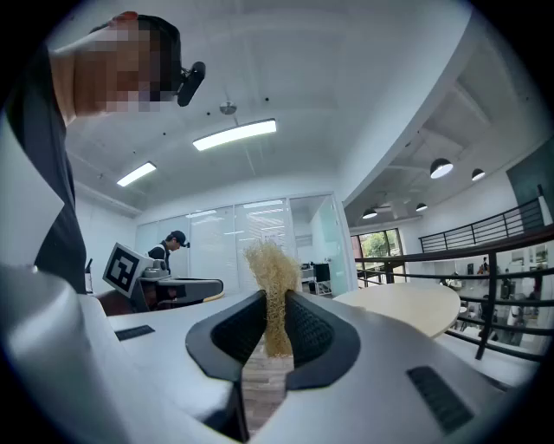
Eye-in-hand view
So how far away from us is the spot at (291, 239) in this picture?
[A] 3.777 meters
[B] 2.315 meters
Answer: [B]
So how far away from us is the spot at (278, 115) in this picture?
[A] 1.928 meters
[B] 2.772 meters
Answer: [A]
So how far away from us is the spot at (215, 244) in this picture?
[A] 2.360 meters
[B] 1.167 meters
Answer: [A]
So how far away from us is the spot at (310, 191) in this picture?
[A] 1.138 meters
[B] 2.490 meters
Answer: [B]
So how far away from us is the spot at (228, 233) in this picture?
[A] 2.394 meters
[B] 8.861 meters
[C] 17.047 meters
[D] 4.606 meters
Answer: [A]
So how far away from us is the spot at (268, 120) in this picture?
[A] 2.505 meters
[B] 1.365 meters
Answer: [B]
